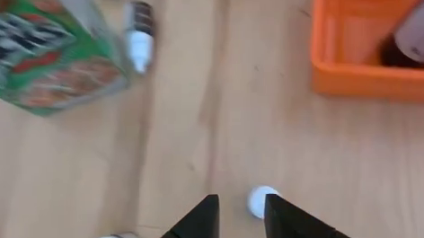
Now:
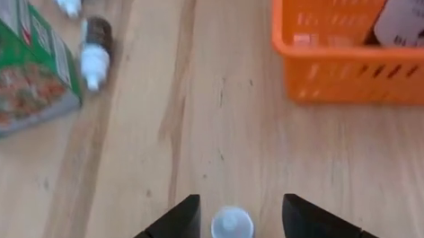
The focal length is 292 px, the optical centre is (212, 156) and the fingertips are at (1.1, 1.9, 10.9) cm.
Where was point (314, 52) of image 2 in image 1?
[340, 69]
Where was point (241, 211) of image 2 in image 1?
[267, 185]
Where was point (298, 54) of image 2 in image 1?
[327, 69]
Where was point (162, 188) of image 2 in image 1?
[203, 163]
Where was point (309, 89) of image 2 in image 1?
[331, 88]
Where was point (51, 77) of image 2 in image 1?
[109, 66]
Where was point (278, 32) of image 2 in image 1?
[314, 49]
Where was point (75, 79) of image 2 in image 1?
[124, 62]
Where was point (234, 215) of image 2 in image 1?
[262, 188]
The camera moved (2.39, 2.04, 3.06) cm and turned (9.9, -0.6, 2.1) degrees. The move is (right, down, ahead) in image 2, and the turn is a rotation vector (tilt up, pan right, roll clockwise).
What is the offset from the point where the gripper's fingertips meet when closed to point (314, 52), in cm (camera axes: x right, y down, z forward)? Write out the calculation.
Same point in image 1: (340, 69)
Lens distortion: small
Corrected for the turn = (340, 69) rotated by (-9.9, 0.6, -2.1) degrees = (337, 117)
Parallax in y = 117 - 52 = 65 px
Pixels from centre = 117 - 156 = -39 px
Depth = (focal length * move down - pixels from centre * move ahead) / parallax = (292 * 2.04 - (-39) * 3.06) / 65 = (595.68 - (-119.34)) / 65 = 715.02 / 65 = 11.0 cm
Right of the camera = (x - centre x) * depth / focal length = (314 - 212) * 11.0 / 292 = 3.8 cm
Down from the camera = (y - centre y) * depth / focal length = (52 - 156) * 11.0 / 292 = -3.9 cm
Offset = (right, down, depth) - fingertips = (3.8, -3.9, 11.0) - (1.1, 1.9, 10.9) = (2.7, -5.8, 0.1) cm
If I closed now, would that point be between the fingertips? no
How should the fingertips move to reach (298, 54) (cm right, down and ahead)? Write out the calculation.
Same point in image 1: (327, 69)
Lens distortion: small
Corrected for the turn = (327, 69) rotated by (-9.9, 0.6, -2.1) degrees = (324, 117)
Parallax in y = 117 - 54 = 63 px
Pixels from centre = 117 - 156 = -39 px
Depth = (focal length * move down - pixels from centre * move ahead) / parallax = (292 * 2.04 - (-39) * 3.06) / 63 = (595.68 - (-119.34)) / 63 = 715.02 / 63 = 11.3 cm
Right of the camera = (x - centre x) * depth / focal length = (298 - 212) * 11.3 / 292 = 3.3 cm
Down from the camera = (y - centre y) * depth / focal length = (54 - 156) * 11.3 / 292 = -3.9 cm
Offset = (right, down, depth) - fingertips = (3.3, -3.9, 11.3) - (1.1, 1.9, 10.9) = (2.2, -5.8, 0.4) cm
If I closed now, would that point be between the fingertips? no
